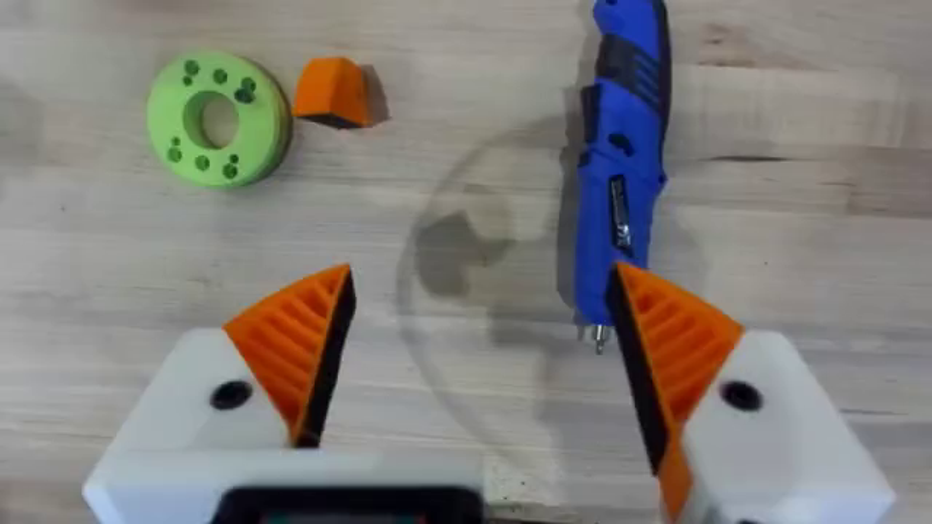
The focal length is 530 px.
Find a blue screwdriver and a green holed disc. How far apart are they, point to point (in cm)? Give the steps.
Blue screwdriver: pixel (626, 101), depth ≈ 31.8 cm
Green holed disc: pixel (206, 74), depth ≈ 34.3 cm
Difference in the image plane ≈ 26.5 cm
Depth difference = 34.3 − 31.8 = 2.5 cm
Total distance = √(difference in the image plane² + depth difference²) = √(26.5² + 2.5²) = 26.6 cm
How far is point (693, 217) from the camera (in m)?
0.363
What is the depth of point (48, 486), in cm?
41.7
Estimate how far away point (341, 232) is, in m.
0.375
